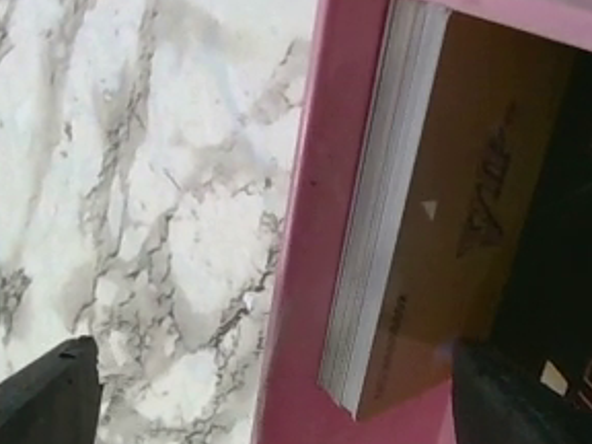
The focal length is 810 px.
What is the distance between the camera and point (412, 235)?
0.477 ft

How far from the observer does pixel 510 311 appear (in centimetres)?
17.5

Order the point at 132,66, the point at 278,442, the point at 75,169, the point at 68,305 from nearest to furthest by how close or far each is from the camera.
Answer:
the point at 278,442 → the point at 132,66 → the point at 75,169 → the point at 68,305

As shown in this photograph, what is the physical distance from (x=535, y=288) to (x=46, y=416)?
0.100 meters

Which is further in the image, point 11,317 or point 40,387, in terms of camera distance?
point 11,317

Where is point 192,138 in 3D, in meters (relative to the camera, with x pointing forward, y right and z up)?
(0.288, -0.037, 0.029)

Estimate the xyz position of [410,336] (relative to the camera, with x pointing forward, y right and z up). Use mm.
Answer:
(160, 23, -23)

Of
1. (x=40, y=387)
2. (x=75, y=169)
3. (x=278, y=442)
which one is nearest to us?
(x=40, y=387)

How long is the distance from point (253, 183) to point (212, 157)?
0.077ft

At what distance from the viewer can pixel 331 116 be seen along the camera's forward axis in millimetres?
137

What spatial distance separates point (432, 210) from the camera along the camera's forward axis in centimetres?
14.7

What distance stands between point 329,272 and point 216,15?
5.47 inches

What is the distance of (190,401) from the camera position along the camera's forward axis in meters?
0.324

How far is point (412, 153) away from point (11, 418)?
7.5cm

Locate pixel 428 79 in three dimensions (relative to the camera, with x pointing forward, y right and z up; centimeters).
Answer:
(13.1, 2.2, 2.3)

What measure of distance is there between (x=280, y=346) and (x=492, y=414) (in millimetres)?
50

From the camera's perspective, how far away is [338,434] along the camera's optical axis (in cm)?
18.2

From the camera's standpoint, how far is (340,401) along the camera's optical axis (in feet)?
0.535

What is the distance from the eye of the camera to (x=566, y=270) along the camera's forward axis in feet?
0.518

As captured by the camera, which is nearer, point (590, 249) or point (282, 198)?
point (590, 249)

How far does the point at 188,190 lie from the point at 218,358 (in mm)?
64

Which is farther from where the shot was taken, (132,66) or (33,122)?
(33,122)

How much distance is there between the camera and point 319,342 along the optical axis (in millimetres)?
161
